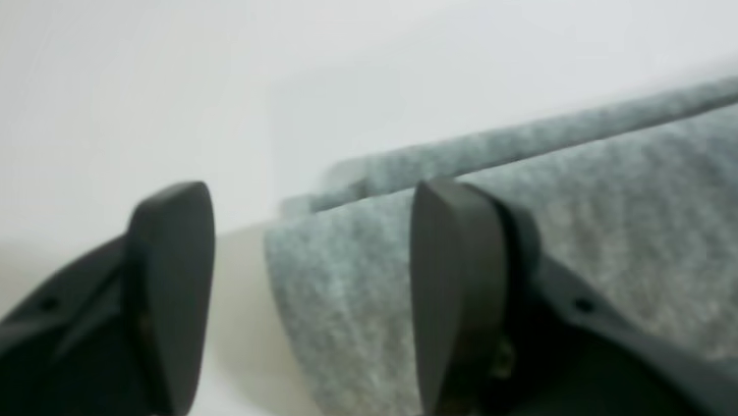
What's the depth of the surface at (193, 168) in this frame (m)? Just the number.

0.191

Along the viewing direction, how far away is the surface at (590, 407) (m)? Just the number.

0.072

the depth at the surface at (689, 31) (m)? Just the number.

0.170

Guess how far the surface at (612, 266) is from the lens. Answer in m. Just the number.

0.146

